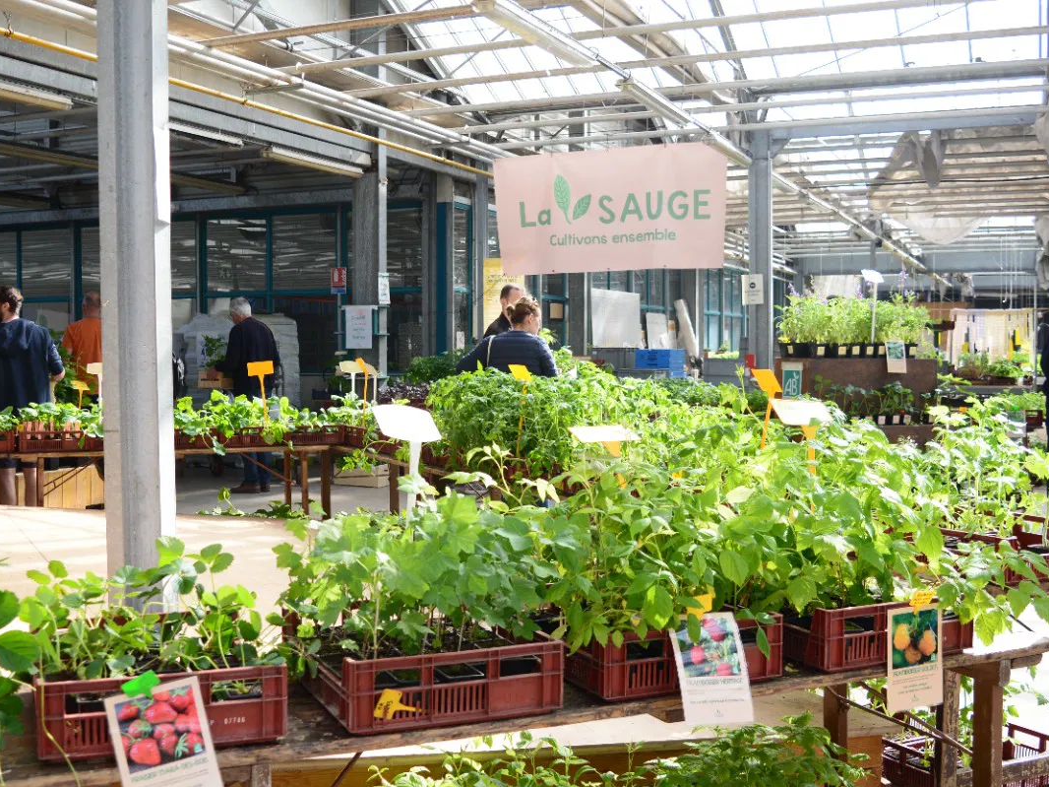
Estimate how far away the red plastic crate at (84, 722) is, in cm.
165.2
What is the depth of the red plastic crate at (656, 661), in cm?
199.6
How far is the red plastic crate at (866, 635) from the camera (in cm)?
214.1
